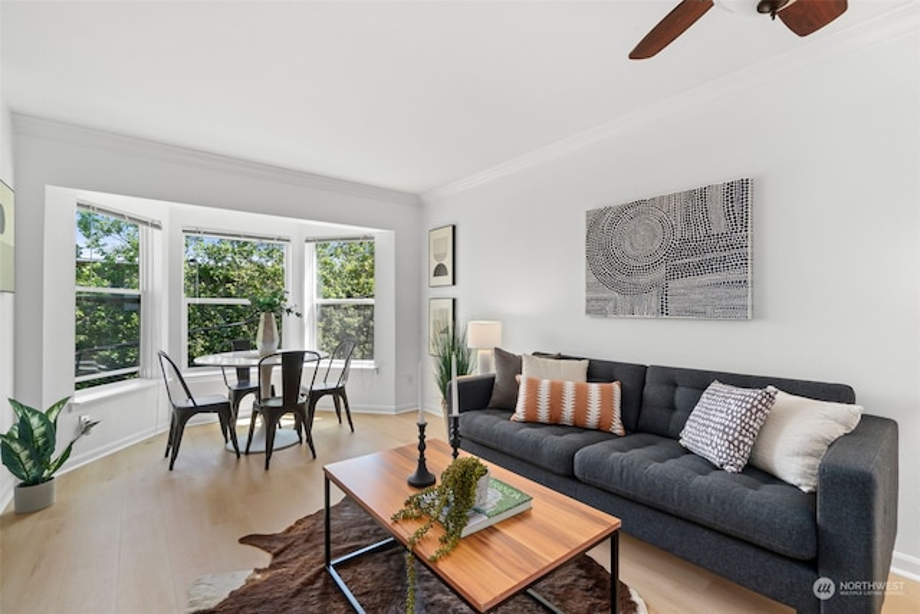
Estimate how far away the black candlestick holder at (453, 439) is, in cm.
175.8
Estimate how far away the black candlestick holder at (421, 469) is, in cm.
181.4
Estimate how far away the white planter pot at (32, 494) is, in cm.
252.7
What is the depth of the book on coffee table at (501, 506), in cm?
154.8
